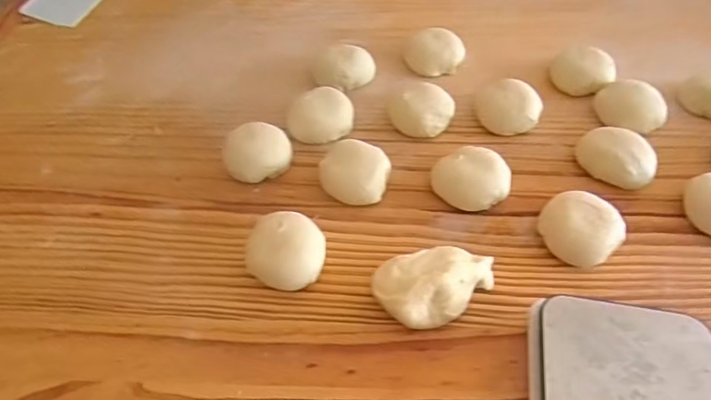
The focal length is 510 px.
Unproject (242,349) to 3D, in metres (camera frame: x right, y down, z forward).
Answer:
(-0.088, 0.116, 0.400)

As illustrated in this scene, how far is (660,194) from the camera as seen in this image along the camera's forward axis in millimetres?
460

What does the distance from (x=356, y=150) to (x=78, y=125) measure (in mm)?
311

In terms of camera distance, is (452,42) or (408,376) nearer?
(408,376)

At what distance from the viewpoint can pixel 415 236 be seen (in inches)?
18.16

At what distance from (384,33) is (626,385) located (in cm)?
47.6

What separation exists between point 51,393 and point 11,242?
14.8 cm

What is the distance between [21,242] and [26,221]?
0.03 m

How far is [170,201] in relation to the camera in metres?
0.49

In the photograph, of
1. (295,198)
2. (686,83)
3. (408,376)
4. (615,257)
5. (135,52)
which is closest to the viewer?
(408,376)

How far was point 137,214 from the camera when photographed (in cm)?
48.3

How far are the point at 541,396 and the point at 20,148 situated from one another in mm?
540

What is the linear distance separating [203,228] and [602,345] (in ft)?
1.12

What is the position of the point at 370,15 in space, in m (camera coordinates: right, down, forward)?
(0.019, -0.241, 0.669)

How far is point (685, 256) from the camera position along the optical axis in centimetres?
43.1

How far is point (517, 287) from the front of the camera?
16.74 inches

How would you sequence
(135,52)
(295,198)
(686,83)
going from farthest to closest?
(135,52)
(686,83)
(295,198)

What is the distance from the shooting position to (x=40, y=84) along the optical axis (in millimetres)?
593

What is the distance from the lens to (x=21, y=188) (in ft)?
1.63

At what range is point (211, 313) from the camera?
0.42 metres

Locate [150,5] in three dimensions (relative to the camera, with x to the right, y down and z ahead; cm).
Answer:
(-27.4, -26.0, 68.5)

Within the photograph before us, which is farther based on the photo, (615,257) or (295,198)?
(295,198)

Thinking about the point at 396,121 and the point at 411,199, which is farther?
the point at 396,121
